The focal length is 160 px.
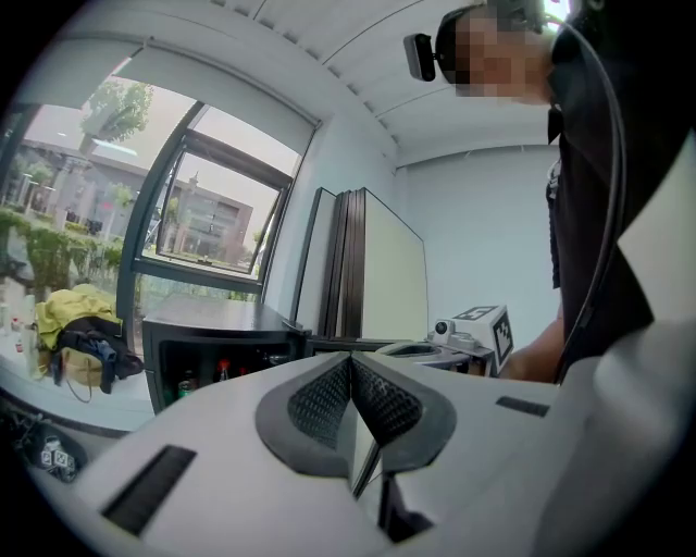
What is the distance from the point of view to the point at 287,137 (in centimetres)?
101.8

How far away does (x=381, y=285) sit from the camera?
851 mm

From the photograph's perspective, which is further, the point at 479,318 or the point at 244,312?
the point at 244,312

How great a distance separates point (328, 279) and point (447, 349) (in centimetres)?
79.7

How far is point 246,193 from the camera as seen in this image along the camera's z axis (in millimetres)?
1048

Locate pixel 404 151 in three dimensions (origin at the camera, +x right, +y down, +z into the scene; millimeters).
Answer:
(659, -1457, 1612)

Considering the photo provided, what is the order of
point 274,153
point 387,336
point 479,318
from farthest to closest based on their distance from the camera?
1. point 274,153
2. point 387,336
3. point 479,318

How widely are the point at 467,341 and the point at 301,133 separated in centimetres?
166.1

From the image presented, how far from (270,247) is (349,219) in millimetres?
608

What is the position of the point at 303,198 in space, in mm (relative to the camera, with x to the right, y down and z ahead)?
(-283, -492, 978)

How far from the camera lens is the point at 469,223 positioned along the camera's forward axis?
1.20 m

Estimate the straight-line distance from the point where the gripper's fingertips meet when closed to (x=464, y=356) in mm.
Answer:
136

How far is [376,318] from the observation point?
0.79 m

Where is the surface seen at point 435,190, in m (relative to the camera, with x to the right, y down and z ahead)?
(0.885, -0.854, 1.440)

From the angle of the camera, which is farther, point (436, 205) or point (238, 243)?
point (436, 205)

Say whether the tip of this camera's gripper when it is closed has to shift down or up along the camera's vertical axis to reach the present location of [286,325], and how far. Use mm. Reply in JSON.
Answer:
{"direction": "down", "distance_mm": 89}

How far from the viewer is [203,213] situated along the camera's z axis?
2.965ft

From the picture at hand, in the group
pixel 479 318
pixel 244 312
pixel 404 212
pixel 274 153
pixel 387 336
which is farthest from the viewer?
pixel 404 212

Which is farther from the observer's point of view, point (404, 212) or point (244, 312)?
point (404, 212)

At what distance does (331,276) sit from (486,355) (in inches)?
32.31

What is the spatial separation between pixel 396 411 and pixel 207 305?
0.56 m

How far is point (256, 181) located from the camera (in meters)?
1.05

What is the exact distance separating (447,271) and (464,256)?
195 millimetres

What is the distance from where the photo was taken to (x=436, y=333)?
0.21 metres

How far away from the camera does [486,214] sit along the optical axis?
3.610 feet

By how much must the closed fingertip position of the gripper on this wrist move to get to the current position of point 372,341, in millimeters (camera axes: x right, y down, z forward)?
(66, 148, 365)

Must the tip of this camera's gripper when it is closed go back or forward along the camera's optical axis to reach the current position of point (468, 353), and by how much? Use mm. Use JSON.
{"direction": "forward", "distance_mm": 44}
